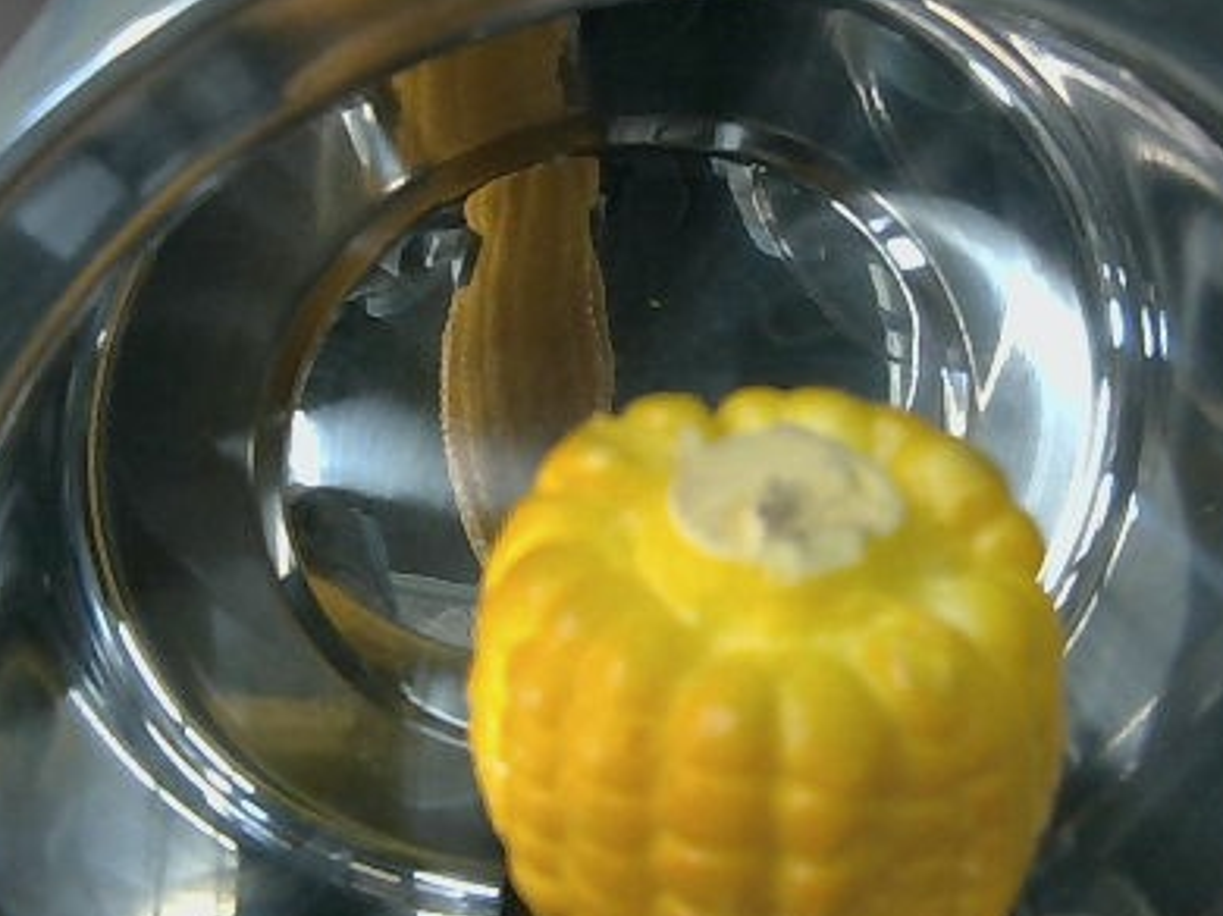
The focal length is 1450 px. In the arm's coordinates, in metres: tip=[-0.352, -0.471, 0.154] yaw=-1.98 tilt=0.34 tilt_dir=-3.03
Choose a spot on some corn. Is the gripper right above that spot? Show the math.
Corn: at (766, 663)
Where the gripper would land: (587, 420)
Offset right in the image ≈ -0.008 m, after correcting for the viewing angle (in raw pixels, the point is right of the landing spot)
Offset up in the image ≈ 0.053 m, after correcting for the viewing angle (in raw pixels, the point is below the landing spot)
Image right, in the arm's axes = (cos(yaw), sin(yaw)) = (cos(-1.98), sin(-1.98)) = (-0.398, -0.917)
Image up, in the arm's axes = (-sin(yaw), cos(yaw)) = (0.917, -0.398)
Move = offset right × image right + offset up × image up = -0.008 × (-0.398, -0.917) + 0.053 × (0.917, -0.398) = (0.052, -0.014) m
New position = tip + move = (-0.352, -0.471) + (0.052, -0.014) = (-0.300, -0.485) m
Distance to move = √(0.052² + (-0.014)²) = 0.054 m
Lined up (within 0.02 m)? 0.054 ≥ 0.02, so no
